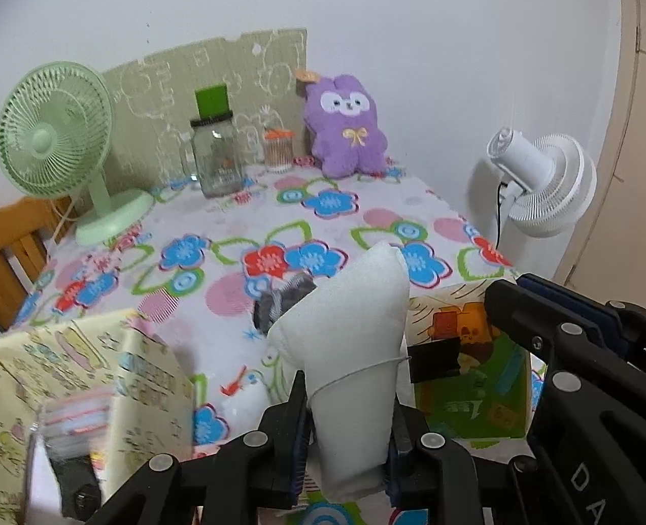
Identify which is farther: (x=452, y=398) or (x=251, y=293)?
(x=251, y=293)

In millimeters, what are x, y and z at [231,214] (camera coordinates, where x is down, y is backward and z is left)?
(-75, -459, 140)

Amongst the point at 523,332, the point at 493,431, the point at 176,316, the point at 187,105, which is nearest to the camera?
the point at 523,332

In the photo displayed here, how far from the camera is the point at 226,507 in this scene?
0.046 m

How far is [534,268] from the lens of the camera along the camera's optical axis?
3.732 ft

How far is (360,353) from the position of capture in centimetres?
9.2

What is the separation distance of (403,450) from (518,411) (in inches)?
2.92

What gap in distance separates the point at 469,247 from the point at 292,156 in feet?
1.234

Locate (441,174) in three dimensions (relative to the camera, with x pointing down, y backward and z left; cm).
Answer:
(-24.0, -76.4, -30.7)

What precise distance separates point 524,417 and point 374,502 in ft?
0.391

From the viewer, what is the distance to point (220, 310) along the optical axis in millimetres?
302

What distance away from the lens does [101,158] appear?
0.370 m

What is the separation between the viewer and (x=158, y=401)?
0.508 ft

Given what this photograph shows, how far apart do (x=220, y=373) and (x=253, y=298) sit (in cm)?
9.2

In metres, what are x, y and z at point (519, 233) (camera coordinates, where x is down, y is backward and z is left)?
(-0.127, -0.978, -0.714)

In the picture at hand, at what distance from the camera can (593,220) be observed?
33.98 inches

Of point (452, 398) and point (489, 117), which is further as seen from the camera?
point (489, 117)

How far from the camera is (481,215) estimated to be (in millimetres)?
883

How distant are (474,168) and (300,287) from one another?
28.58 inches

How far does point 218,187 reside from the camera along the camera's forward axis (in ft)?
1.645

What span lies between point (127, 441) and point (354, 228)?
35.1 centimetres

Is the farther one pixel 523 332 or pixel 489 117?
pixel 489 117

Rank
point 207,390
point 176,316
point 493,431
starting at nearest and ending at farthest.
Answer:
1. point 493,431
2. point 207,390
3. point 176,316
